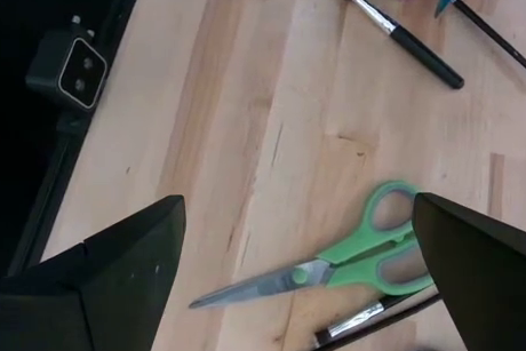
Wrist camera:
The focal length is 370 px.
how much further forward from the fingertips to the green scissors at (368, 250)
0.123 metres.
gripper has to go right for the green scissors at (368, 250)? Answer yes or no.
Yes.
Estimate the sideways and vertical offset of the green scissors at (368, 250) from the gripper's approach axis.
Right 0.055 metres / down 0.101 metres.
